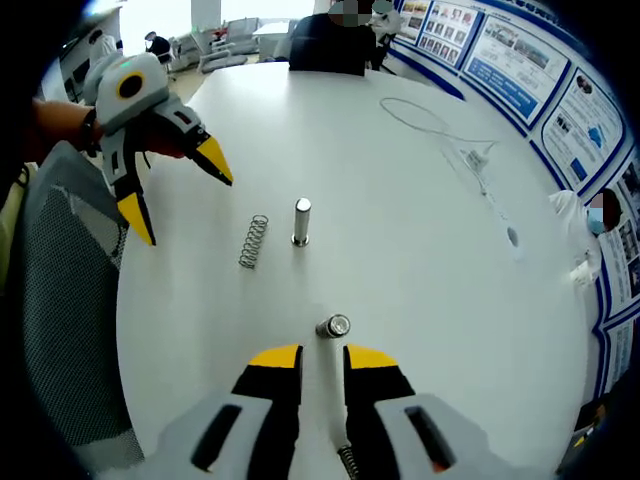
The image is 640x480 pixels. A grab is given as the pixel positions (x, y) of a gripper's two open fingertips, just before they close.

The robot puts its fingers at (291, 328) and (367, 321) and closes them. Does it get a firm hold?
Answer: Yes

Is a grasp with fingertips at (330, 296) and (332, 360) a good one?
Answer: Yes

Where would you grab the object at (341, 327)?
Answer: [[322, 306], [340, 350]]

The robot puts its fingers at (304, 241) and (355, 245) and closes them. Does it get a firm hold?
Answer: No

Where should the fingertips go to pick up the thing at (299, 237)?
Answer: [[284, 222], [318, 228]]

